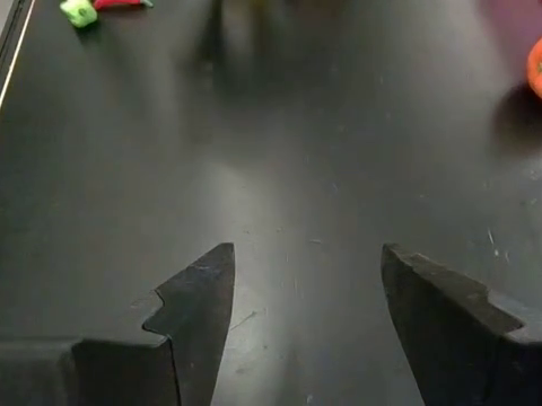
| pixel 469,37 observed depth | 35 centimetres |
| pixel 447,102 depth from viewpoint | 32 centimetres |
| farther from lens, pixel 286,40 or pixel 541,134 | Pixel 286,40 |
| dist pixel 189,316 to pixel 286,40 | 35 centimetres |
| pixel 193,299 z-depth | 7 centimetres |
| pixel 149,40 camera depth | 37 centimetres |
| pixel 189,316 depth | 7 centimetres |
